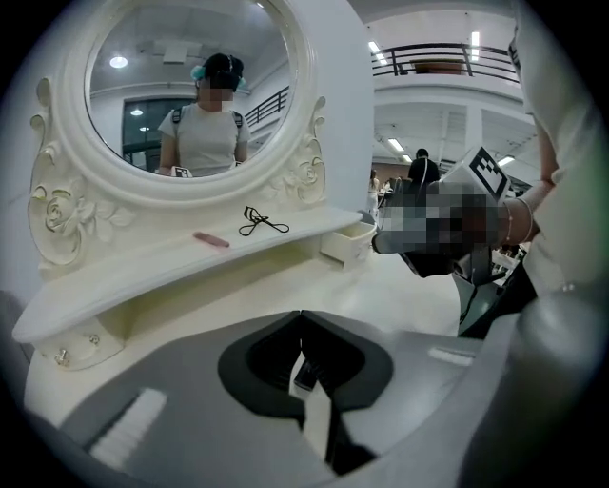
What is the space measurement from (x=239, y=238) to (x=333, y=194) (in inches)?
17.30

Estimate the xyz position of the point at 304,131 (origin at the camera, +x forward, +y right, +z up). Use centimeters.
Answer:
(29.4, 0.4, 26.6)

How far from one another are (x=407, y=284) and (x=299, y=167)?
1.196 ft

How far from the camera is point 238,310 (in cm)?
19.3

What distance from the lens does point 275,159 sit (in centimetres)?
27.4

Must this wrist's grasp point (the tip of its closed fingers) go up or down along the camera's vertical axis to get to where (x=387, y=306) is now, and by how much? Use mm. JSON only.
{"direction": "down", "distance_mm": 55}

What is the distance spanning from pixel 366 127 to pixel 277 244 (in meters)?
0.781

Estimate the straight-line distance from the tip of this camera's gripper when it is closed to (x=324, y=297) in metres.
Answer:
0.127

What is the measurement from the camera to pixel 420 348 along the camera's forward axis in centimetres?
13.3

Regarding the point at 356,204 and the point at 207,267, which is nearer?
the point at 207,267

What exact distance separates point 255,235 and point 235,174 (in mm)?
122

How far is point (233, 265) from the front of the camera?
283 mm

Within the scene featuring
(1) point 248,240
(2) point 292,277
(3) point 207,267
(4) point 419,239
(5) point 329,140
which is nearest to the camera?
(4) point 419,239

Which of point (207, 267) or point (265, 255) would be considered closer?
point (207, 267)

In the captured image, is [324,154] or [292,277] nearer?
[292,277]

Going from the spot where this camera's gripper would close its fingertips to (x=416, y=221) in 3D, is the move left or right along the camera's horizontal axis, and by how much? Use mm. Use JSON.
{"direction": "right", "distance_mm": 109}

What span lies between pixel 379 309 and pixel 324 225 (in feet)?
0.596

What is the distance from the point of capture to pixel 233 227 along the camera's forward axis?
0.810 feet

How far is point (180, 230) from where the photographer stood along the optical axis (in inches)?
7.85

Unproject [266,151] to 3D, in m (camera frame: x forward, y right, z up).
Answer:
(0.259, -0.072, 0.185)

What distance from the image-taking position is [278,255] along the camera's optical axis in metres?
0.338

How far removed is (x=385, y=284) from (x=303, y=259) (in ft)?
0.611

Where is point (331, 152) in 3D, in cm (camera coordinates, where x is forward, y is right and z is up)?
(45.9, 10.5, 31.7)

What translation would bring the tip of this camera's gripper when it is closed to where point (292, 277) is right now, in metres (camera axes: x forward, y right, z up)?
(0.161, -0.026, -0.016)

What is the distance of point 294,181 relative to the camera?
1.122 ft

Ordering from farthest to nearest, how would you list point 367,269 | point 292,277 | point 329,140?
point 329,140
point 367,269
point 292,277

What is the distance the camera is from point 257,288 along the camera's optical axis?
0.783 feet
